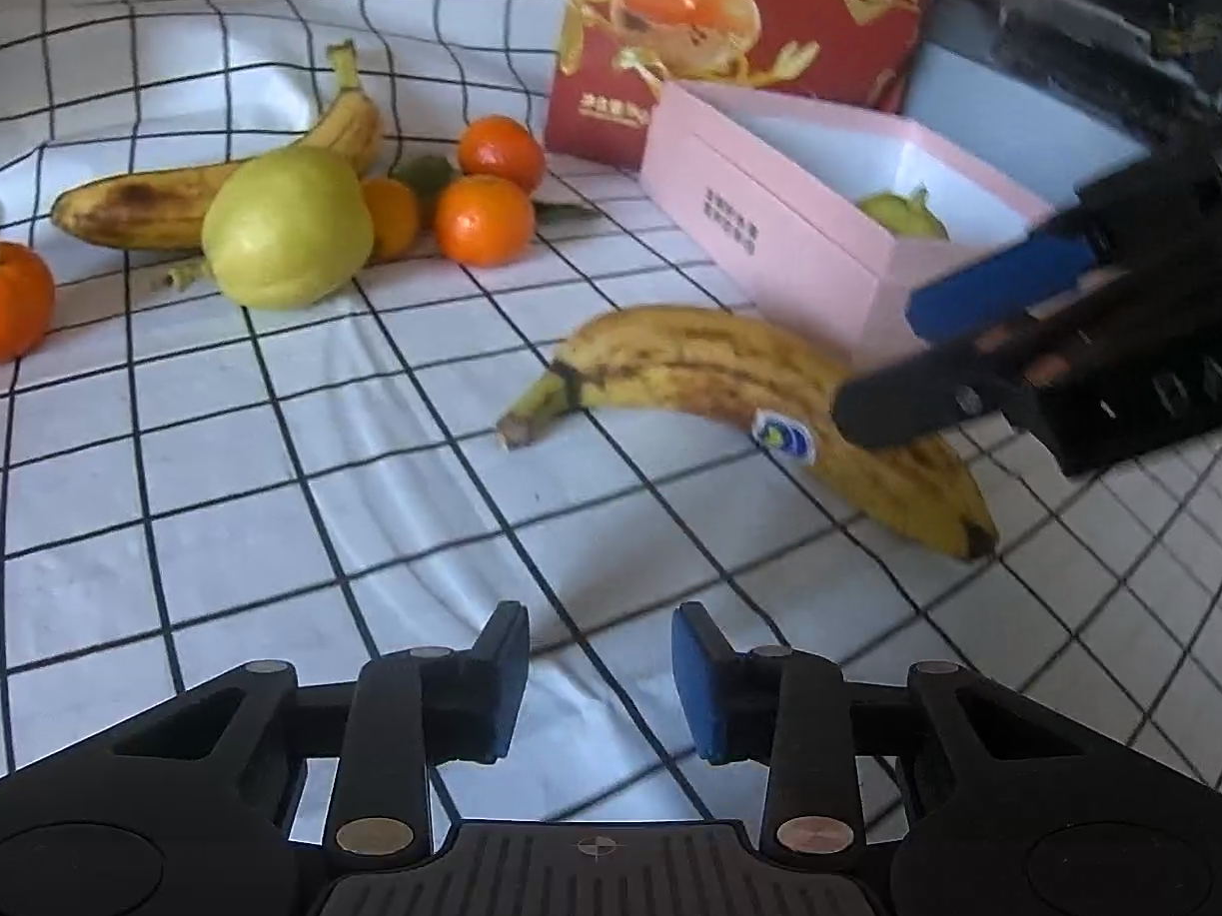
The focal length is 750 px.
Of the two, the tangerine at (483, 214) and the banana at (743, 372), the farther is the tangerine.
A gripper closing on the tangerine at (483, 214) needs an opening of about 0.043 meters.
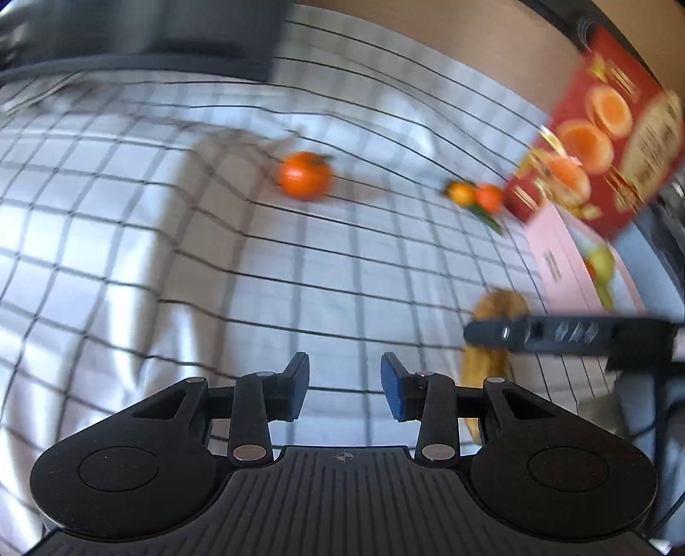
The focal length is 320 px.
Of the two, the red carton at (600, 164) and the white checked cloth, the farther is the red carton.
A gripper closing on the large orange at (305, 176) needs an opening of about 0.049 meters.
